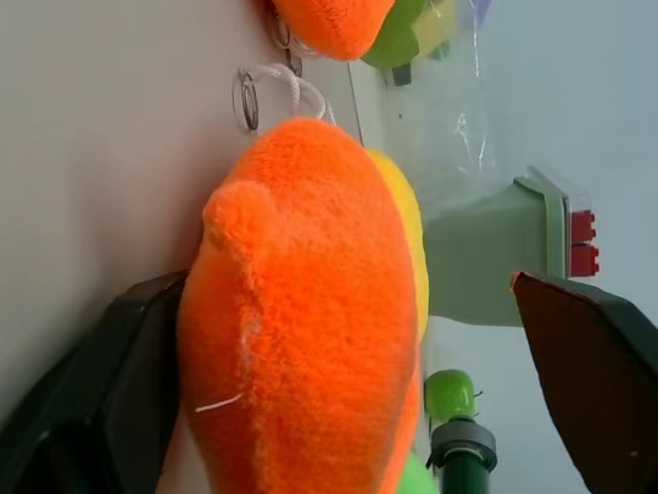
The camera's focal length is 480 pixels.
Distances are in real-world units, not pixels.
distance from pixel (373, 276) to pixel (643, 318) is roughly 42 mm
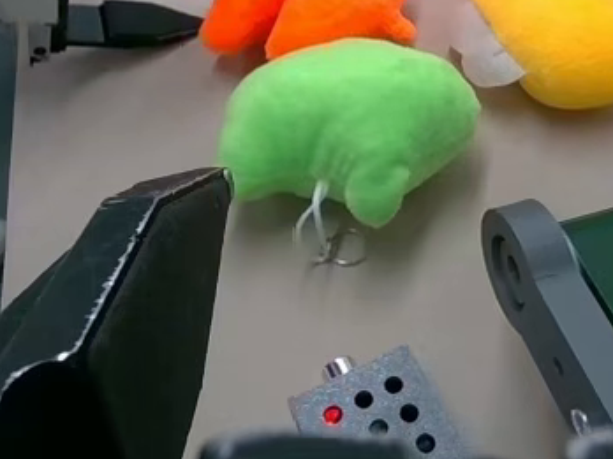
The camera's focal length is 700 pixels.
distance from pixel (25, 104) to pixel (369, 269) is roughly 190 mm
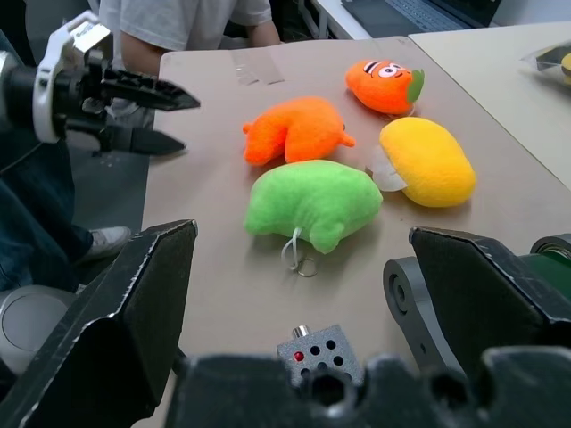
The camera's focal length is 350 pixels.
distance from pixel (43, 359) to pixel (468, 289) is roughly 79 mm
